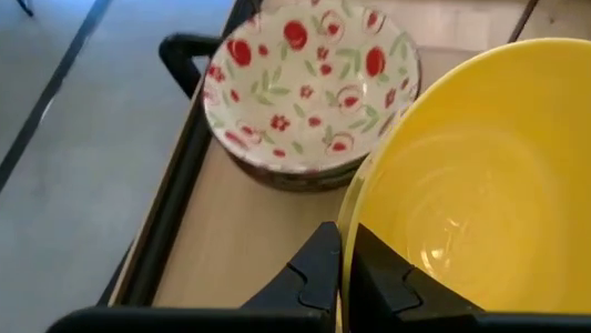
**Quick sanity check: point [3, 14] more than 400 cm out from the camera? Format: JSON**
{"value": false}

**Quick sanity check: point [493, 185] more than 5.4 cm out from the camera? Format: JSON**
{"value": true}

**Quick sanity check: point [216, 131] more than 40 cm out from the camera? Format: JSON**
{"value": false}

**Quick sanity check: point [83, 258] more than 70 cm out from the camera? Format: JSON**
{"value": true}

